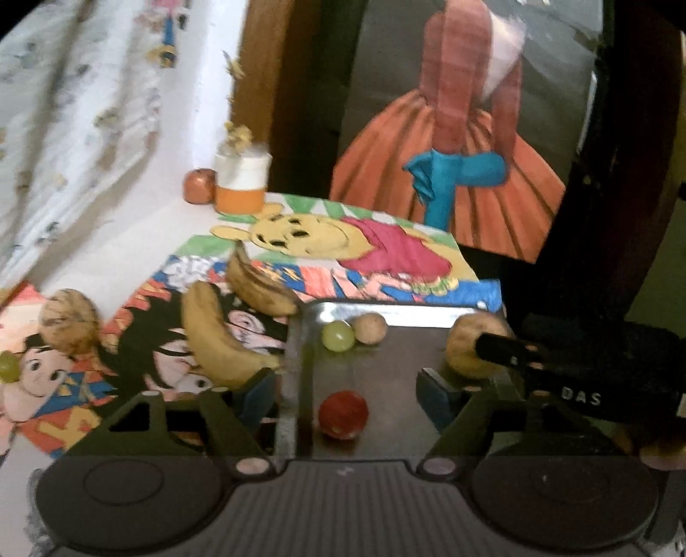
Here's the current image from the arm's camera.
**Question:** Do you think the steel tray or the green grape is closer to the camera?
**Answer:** The green grape, it seems.

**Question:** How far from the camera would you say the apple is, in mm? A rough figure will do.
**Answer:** Somewhere near 449 millimeters.

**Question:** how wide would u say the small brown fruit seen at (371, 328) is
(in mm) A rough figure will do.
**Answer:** Something like 28 millimeters.

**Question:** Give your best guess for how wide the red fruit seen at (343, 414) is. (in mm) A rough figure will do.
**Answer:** Around 30 millimeters, I'd say.

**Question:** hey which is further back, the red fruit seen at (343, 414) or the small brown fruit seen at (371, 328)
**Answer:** That would be the small brown fruit.

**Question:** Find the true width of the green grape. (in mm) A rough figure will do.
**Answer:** I'd estimate 27 millimeters.

